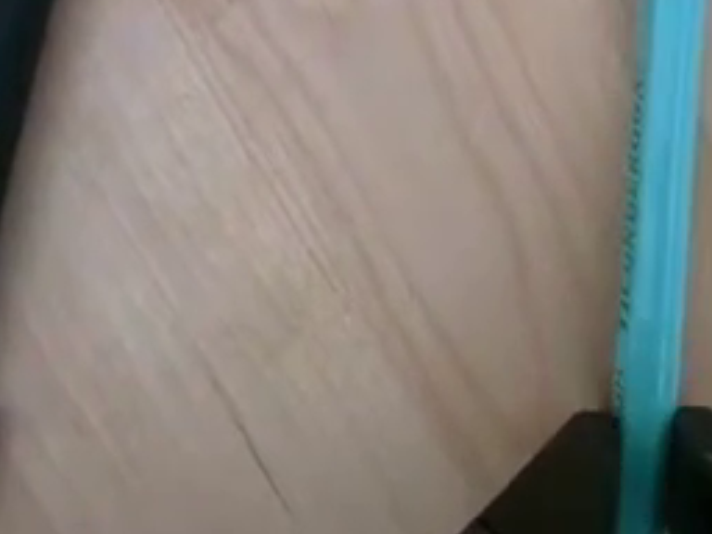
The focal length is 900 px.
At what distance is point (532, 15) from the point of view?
9.8 cm

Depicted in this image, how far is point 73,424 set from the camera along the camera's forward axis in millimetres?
114

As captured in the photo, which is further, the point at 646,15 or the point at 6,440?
the point at 6,440

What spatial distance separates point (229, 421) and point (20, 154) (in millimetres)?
39

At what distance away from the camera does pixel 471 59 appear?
10.0 cm

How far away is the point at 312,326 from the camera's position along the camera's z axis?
10.6 centimetres

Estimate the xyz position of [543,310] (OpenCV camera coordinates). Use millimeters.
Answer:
(21, 5, 99)

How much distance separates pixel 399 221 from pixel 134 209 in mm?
30

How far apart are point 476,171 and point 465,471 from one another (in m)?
0.034

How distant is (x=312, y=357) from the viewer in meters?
0.106

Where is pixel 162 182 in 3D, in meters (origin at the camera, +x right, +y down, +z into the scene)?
(-0.021, -0.010, 0.110)

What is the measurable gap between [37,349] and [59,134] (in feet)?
0.082

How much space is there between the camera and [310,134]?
4.14 inches

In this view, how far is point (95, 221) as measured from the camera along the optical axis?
0.112 metres

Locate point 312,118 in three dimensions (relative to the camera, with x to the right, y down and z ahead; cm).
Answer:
(-0.4, -1.7, 10.5)

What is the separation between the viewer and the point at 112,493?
0.113 meters

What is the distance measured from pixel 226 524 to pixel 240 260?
0.101 feet

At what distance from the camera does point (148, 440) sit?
0.112 metres
